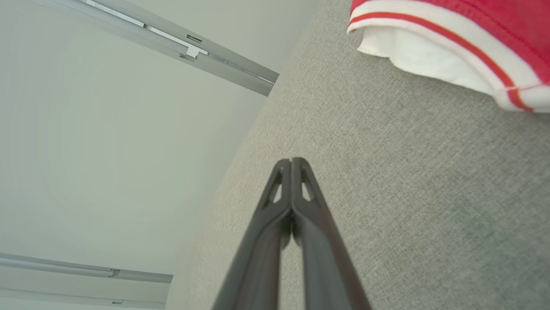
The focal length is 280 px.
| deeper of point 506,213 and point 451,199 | point 451,199 |
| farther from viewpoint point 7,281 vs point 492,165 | point 7,281 |
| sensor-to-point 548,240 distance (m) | 0.098 |
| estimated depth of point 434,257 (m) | 0.133 |
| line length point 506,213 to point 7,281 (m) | 1.215 |
